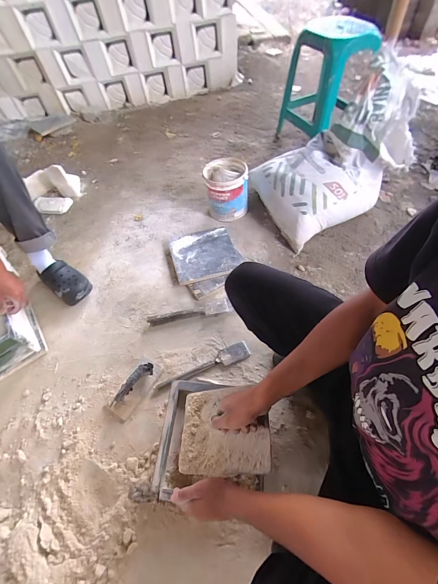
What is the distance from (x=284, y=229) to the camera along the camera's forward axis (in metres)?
1.08

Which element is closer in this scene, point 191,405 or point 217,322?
point 191,405

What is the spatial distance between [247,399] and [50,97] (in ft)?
7.02

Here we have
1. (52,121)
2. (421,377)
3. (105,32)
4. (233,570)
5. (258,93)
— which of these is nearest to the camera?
(421,377)

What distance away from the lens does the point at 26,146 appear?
1.64m

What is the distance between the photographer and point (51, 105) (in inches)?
68.15

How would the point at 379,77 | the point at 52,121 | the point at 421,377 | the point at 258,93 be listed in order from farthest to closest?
the point at 258,93
the point at 52,121
the point at 379,77
the point at 421,377

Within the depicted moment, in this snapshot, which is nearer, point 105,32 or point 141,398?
point 141,398

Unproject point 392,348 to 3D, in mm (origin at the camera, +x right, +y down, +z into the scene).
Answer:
(180, 59, 275)

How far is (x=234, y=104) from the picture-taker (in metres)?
1.78

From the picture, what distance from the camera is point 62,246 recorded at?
1.13 metres

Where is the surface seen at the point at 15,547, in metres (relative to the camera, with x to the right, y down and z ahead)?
(-0.448, 0.562, 0.580)

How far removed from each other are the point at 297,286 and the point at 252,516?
1.305 feet

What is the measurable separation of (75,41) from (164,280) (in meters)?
1.47

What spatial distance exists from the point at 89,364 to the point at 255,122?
1.66 m

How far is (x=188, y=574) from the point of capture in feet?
1.88

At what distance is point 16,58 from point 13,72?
81 millimetres

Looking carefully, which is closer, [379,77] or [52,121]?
[379,77]

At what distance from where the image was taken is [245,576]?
1.831ft

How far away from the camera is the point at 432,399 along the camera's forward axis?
220 mm

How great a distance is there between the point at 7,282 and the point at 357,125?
4.024ft

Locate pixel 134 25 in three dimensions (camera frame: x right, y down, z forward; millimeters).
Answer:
(-444, -1391, 1449)

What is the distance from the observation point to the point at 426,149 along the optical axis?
1436 mm
